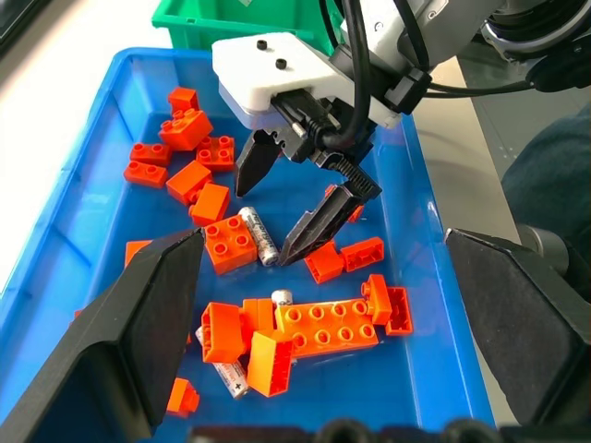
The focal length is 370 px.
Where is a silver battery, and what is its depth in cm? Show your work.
Pixel: (268, 251)
Edge pixels: (244, 206), (273, 263)
Size in the image = sqrt((273 - 244)^2 + (263 - 206)^2) = 64 px
Physical size: about 4.4 cm
Distance from the camera = focal length * physical size / size in the image = 370 * 4.4 / 64 = 25.4 cm
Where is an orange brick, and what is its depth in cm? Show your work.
Pixel: (231, 246)
Edge pixels: (220, 220), (238, 267)
Size in the image = sqrt((238 - 220)^2 + (267 - 220)^2) = 50 px
Physical size: about 3.2 cm
Distance from the camera = focal length * physical size / size in the image = 370 * 3.2 / 50 = 23.7 cm
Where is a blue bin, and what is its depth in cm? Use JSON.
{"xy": [419, 378], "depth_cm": 19.9}
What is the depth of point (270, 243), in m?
0.241
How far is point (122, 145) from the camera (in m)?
0.264
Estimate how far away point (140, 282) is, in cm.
6.9
